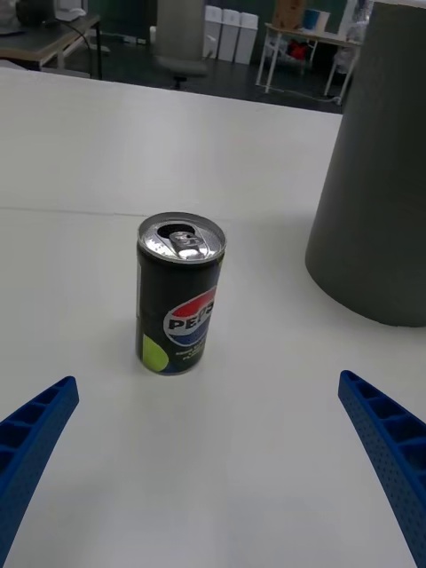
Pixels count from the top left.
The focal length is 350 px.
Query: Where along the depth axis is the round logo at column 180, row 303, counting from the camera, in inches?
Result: 8.1 inches.
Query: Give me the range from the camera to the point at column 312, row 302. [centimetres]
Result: 34.0 centimetres.
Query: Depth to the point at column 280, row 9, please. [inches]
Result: 157.2 inches.
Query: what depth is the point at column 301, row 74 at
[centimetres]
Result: 536.9 centimetres.
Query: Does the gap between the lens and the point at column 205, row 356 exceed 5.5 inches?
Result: Yes.
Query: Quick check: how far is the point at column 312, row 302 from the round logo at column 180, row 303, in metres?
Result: 0.178 metres.
